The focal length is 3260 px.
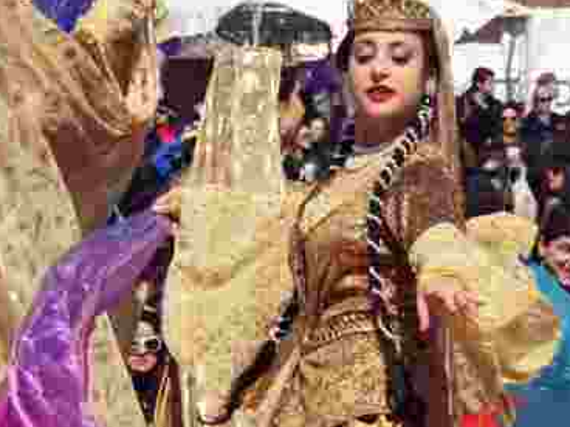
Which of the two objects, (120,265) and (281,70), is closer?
(120,265)

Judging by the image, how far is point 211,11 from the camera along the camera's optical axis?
2013 centimetres

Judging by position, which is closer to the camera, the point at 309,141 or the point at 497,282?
the point at 497,282

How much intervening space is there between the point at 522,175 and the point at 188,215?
10.3 m

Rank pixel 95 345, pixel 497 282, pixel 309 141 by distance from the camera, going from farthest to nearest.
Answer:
pixel 309 141 > pixel 95 345 > pixel 497 282

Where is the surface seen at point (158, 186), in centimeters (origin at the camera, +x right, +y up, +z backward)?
(-40, 9, -1043)

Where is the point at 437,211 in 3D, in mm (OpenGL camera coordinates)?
(310, 5, -6615)

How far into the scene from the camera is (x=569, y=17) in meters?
32.2

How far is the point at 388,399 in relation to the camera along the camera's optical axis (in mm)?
6757

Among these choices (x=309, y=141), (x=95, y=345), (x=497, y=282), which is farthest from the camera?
(x=309, y=141)

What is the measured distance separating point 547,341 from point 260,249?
96 centimetres

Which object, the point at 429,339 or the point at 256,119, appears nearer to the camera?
the point at 429,339

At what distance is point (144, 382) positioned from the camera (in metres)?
11.2

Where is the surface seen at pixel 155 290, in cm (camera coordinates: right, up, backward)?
(-41, -24, -1032)

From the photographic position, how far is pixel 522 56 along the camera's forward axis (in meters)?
27.3

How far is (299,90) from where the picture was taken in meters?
10.3

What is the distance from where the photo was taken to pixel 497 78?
92.4 ft

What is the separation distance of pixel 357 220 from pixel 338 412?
0.40 meters

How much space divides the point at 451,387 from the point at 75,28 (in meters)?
2.47

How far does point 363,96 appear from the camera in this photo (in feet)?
22.6

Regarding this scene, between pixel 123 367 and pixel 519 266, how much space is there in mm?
2095

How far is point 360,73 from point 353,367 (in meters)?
0.63

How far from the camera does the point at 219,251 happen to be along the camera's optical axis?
711 centimetres
